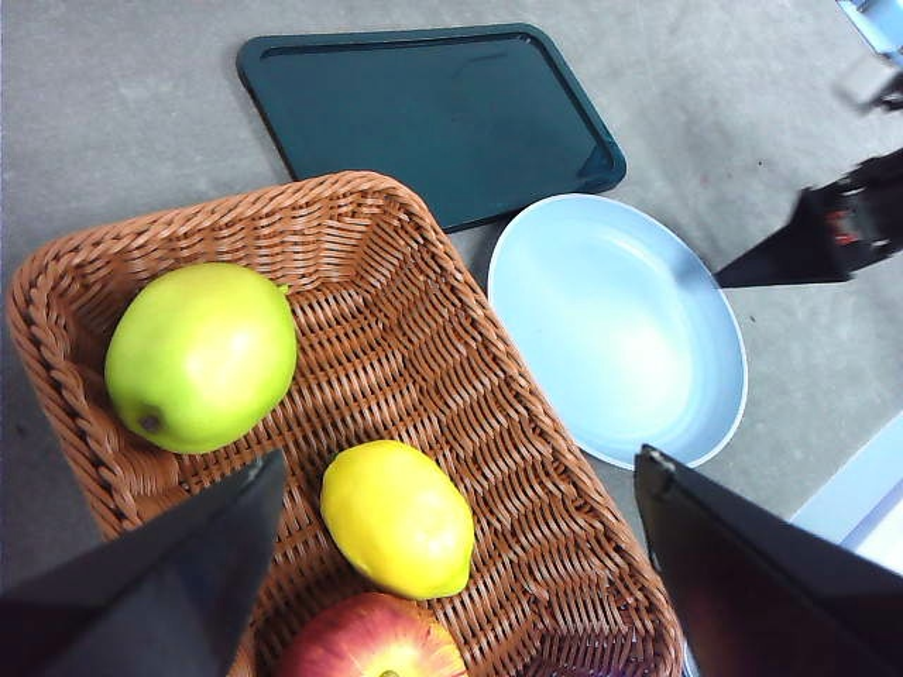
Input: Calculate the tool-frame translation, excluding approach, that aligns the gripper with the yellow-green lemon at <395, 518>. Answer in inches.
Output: Shift 1.1 in left and 3.6 in down.
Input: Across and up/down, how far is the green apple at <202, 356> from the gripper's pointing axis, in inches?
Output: You'd move 4.0 in left and 0.9 in down.
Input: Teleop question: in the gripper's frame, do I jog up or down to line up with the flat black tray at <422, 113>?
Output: The gripper should go up.
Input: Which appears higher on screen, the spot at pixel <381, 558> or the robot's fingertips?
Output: In the image, the robot's fingertips appear higher than the spot at pixel <381, 558>.
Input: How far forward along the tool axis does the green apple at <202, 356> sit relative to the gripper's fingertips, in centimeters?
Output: 11.7 cm forward.
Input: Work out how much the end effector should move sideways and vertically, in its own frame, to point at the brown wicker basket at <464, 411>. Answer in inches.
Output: It's 0.1 in right and 3.3 in down.
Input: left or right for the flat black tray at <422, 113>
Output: That's left.
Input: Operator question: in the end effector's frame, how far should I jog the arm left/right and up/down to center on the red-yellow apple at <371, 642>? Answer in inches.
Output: Go 1.4 in left and 4.9 in down.
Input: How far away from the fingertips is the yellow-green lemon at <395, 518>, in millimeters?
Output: That's about 144 mm.
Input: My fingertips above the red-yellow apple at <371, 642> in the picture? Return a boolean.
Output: True.
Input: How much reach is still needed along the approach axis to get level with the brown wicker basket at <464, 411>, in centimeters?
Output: About 19.4 cm.
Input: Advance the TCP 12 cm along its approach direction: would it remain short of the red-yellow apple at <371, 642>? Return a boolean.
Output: false
